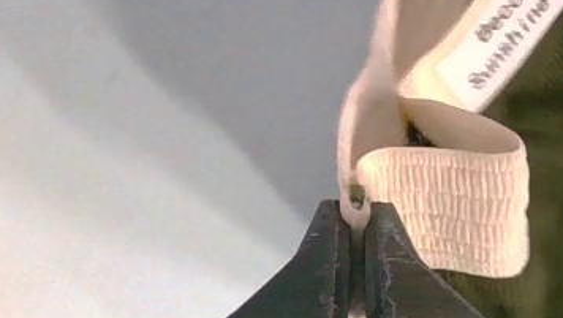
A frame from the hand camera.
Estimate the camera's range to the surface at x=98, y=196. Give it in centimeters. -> Close to 22 cm.
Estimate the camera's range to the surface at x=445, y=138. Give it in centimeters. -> Close to 16 cm.
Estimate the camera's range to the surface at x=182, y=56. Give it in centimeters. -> Close to 21 cm.
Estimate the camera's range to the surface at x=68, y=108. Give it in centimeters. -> Close to 21 cm.
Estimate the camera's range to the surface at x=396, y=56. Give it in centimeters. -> Close to 18 cm.
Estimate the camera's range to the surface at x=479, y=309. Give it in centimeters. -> Close to 22 cm.
